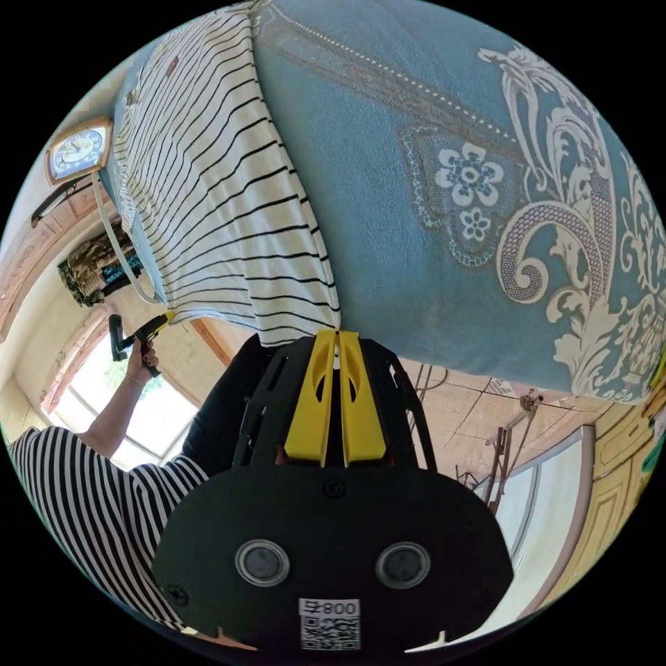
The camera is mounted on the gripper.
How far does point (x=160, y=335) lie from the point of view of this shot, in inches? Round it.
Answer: It's roughly 90 inches from the lens.
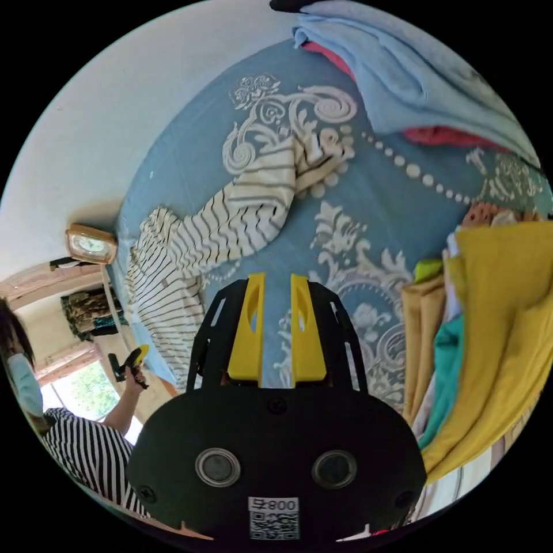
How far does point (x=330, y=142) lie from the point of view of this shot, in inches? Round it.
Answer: It's roughly 5 inches from the lens.
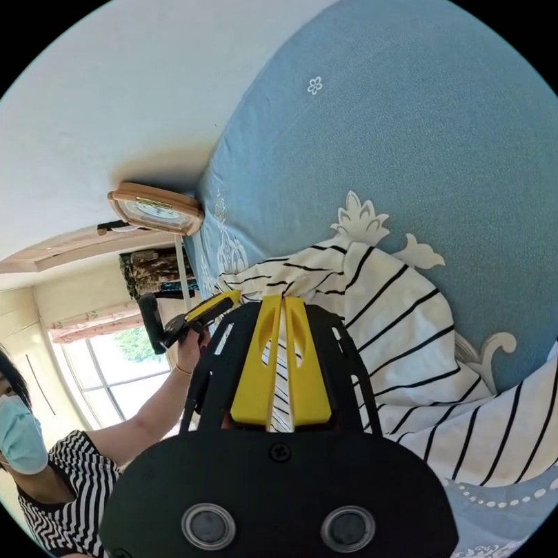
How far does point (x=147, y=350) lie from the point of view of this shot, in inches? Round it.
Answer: It's roughly 106 inches from the lens.
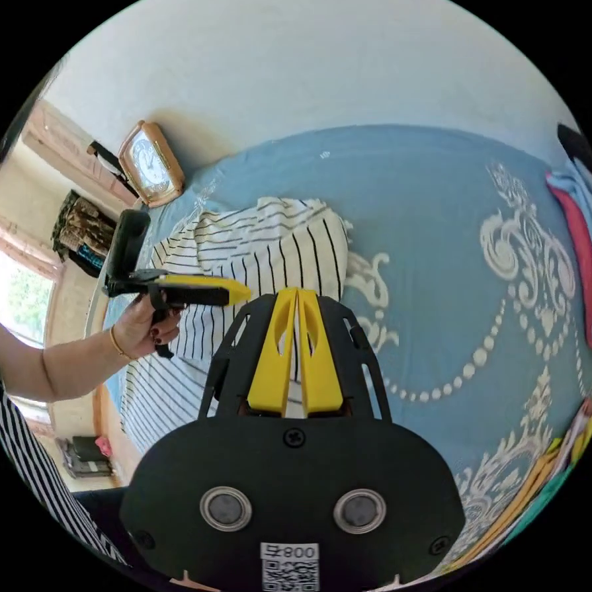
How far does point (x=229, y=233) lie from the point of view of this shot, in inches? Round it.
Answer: It's roughly 12 inches from the lens.
